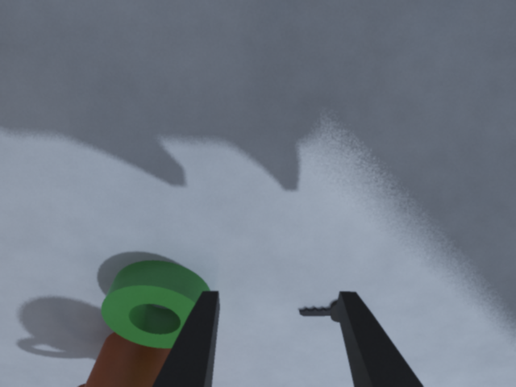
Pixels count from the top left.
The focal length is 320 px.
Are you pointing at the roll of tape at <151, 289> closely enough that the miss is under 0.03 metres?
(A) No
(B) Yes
A
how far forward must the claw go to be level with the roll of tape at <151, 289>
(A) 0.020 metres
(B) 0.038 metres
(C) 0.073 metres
B
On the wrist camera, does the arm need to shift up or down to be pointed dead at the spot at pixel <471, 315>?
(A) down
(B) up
A
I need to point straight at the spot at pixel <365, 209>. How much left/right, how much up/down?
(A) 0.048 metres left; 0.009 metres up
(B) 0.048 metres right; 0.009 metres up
B
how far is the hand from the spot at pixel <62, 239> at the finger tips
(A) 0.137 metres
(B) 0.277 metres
A
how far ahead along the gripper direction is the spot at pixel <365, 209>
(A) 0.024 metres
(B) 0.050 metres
B
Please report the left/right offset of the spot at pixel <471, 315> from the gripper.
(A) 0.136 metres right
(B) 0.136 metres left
A
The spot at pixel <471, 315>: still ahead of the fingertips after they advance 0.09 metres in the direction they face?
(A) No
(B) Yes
A
